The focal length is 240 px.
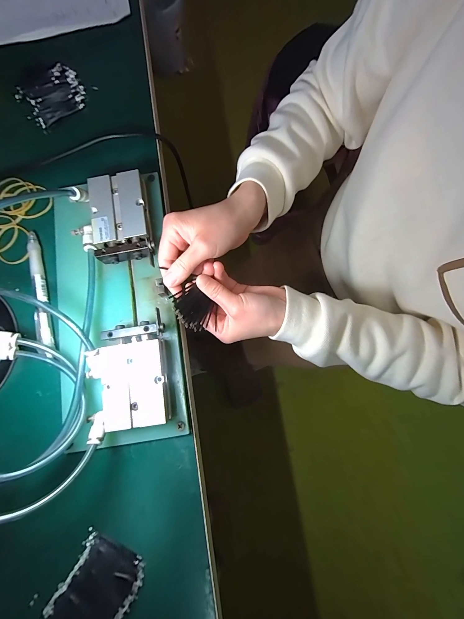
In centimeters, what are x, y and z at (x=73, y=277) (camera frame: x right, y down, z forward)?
(-16.6, -3.4, 25.1)

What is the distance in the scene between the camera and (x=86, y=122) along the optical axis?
29.4 centimetres

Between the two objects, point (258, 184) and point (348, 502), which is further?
point (348, 502)

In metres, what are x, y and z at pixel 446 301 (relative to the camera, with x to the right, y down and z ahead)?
(0.189, -0.007, 0.211)

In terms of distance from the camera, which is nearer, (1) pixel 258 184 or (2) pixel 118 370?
(2) pixel 118 370

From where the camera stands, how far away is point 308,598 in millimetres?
885

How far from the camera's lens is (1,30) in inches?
12.76

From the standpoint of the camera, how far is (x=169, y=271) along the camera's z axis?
0.755 ft

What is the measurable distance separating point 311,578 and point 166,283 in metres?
1.373

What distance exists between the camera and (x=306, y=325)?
24.2 cm

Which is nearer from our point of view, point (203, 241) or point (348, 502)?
point (203, 241)

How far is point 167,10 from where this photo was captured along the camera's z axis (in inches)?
38.52

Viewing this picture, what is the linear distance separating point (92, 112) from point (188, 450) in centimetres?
41.0

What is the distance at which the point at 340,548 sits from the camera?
1.031 m

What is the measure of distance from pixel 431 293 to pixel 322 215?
32.2cm

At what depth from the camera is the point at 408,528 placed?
102.1 cm

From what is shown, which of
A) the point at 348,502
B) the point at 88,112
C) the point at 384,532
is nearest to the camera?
the point at 88,112

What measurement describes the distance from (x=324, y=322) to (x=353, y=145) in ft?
0.831

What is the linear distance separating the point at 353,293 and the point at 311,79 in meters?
0.264

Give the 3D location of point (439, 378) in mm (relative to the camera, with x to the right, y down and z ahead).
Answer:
(212, 71, 244)

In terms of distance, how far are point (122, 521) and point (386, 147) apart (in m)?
0.420

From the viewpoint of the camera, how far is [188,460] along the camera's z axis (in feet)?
0.749

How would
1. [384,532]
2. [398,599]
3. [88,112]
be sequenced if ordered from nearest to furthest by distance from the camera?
1. [88,112]
2. [398,599]
3. [384,532]
